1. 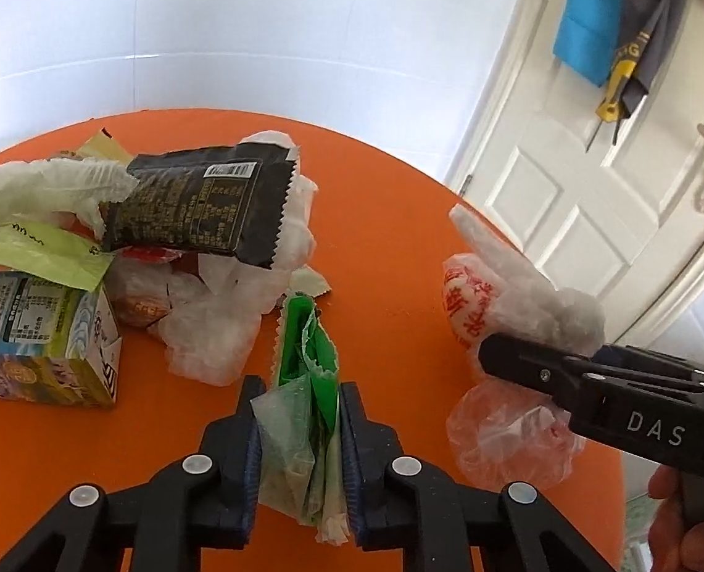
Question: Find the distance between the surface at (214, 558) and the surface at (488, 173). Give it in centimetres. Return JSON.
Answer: {"value_cm": 123.6}

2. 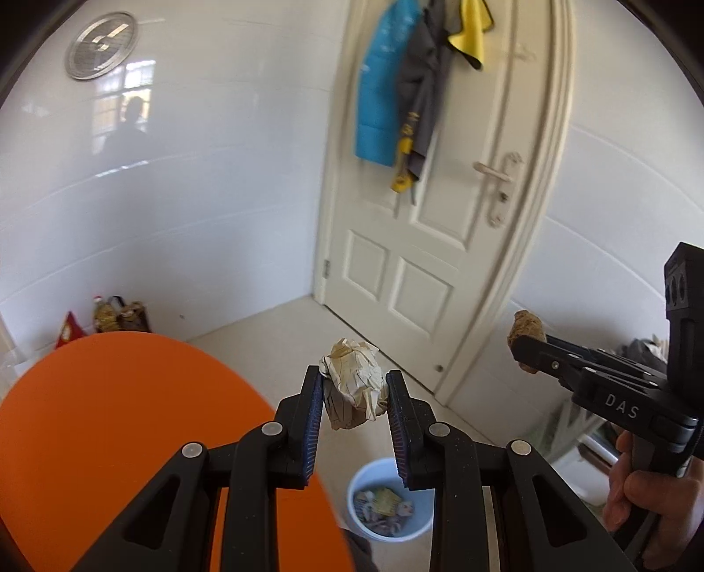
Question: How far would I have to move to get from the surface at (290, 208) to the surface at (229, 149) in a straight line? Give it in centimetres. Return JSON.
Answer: {"value_cm": 33.4}

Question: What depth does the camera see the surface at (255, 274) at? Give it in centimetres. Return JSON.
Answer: {"value_cm": 107.9}

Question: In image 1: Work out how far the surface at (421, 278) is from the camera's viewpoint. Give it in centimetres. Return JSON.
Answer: {"value_cm": 28.4}

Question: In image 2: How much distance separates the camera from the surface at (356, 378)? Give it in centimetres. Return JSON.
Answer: {"value_cm": 10.3}

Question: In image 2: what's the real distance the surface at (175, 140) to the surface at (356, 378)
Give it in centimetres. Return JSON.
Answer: {"value_cm": 92.7}

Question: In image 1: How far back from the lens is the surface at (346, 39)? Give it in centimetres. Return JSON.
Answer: {"value_cm": 80.3}

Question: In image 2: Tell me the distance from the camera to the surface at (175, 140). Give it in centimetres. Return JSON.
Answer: {"value_cm": 62.9}

